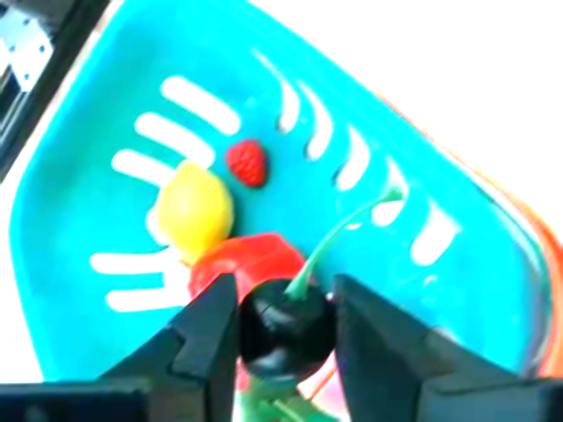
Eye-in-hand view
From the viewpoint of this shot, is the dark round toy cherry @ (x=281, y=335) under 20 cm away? yes
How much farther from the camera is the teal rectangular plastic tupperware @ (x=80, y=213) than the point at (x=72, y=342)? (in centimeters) 5.2
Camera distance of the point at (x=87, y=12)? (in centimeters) 35.5
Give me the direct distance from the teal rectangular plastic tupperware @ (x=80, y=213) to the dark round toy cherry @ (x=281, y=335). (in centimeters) 18.0
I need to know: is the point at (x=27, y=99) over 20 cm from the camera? yes
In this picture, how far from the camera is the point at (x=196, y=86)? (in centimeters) 24.4
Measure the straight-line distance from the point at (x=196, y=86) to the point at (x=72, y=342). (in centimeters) 15.1
